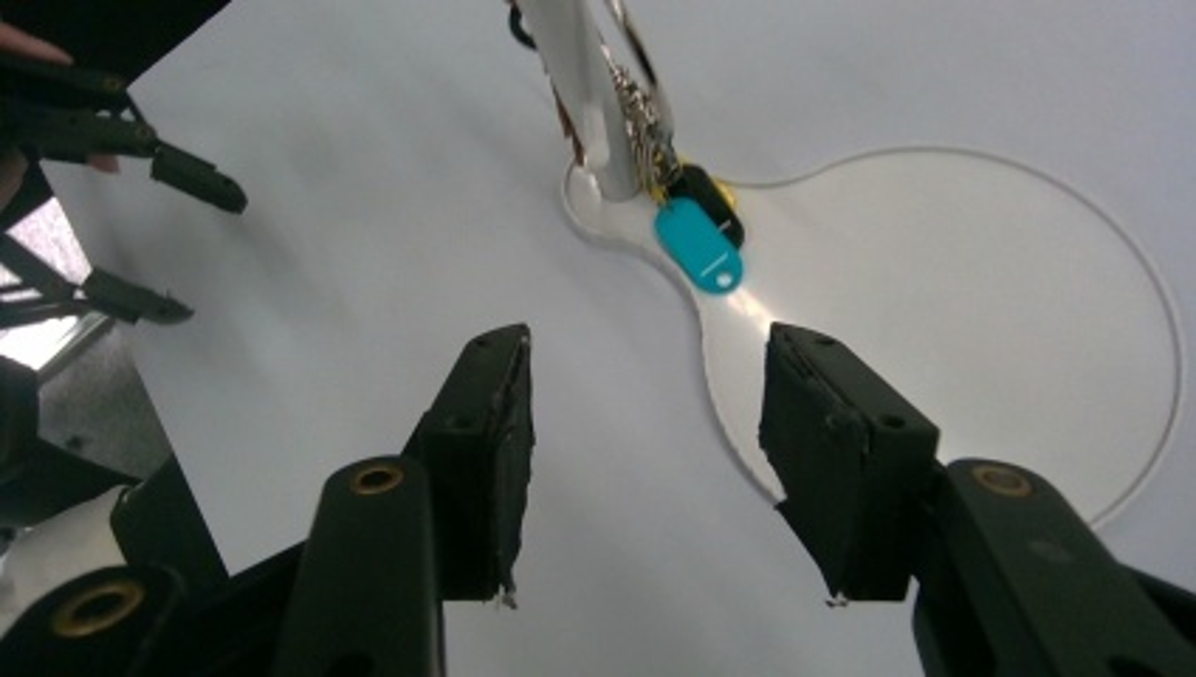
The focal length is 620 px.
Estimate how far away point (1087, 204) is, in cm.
23.7
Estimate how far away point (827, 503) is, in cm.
8.0
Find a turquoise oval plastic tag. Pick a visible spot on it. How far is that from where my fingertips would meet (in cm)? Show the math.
Where the fingertips would meet: at (645, 373), depth: about 11.2 cm
Turquoise oval plastic tag: at (703, 252), depth: about 26.5 cm
Forward = object depth - fingertip depth = 26.5 - 11.2 = 15.3 cm
Right of the fingertips: about 3.7 cm
Down from the fingertips: about -4.3 cm
Straight-line distance = sqrt(forward^2 + right^2 + down^2) = sqrt(15.3^2 + 3.7^2 + (-4.3)^2) = 16.3 cm
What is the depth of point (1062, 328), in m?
0.228
